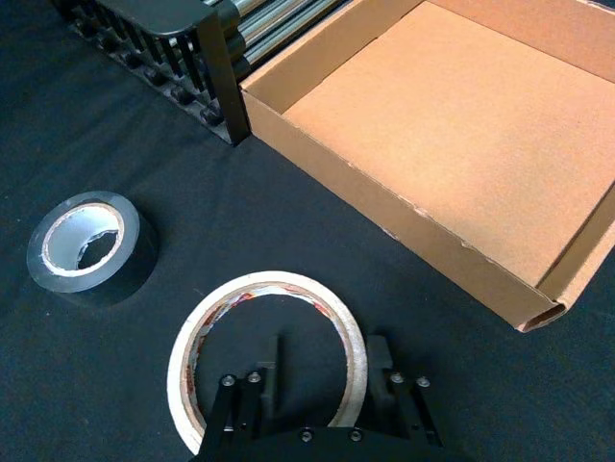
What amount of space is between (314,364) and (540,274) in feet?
0.412

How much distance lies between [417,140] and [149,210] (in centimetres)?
17.3

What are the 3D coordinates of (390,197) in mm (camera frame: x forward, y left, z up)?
(187, -40, 19)

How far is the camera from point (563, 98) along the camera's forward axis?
0.827ft

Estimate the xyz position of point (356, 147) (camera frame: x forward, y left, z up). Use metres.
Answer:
(0.243, -0.030, 0.057)

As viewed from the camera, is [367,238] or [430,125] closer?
[367,238]

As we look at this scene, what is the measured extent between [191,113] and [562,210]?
24.1cm

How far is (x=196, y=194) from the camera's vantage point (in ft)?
0.765

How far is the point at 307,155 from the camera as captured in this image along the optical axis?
0.220 meters

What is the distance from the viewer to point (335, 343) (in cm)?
18.6

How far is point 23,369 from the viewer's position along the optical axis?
189 millimetres

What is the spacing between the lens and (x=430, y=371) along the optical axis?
0.580ft

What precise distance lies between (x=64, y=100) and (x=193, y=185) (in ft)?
0.455

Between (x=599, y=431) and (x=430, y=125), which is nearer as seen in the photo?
(x=599, y=431)

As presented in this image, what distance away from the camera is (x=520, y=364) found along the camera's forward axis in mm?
176

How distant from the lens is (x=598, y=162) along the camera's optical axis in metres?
0.226

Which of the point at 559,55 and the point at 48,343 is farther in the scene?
the point at 559,55
